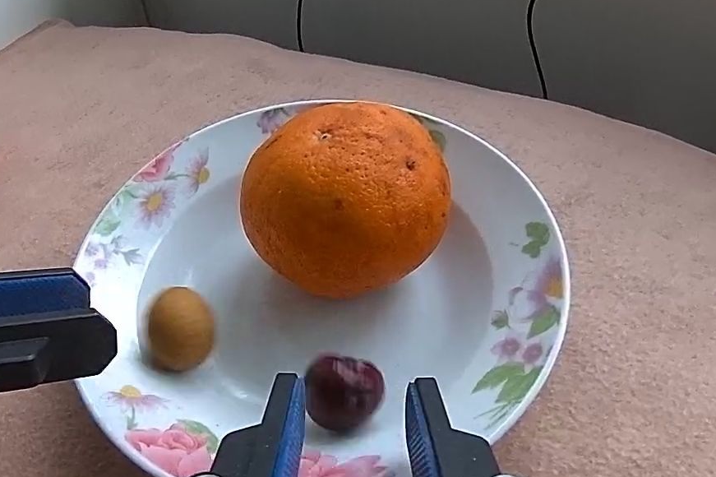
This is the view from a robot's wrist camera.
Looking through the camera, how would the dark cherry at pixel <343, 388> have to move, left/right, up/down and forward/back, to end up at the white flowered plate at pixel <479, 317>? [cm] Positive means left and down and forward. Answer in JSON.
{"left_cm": -4.6, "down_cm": -1.7, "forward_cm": 2.6}
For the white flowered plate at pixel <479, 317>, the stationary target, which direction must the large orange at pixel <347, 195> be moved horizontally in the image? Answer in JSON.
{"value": "right"}
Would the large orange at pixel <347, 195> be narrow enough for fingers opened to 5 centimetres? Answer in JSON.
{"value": false}
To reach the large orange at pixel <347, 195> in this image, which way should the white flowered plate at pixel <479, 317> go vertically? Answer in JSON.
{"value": "up"}
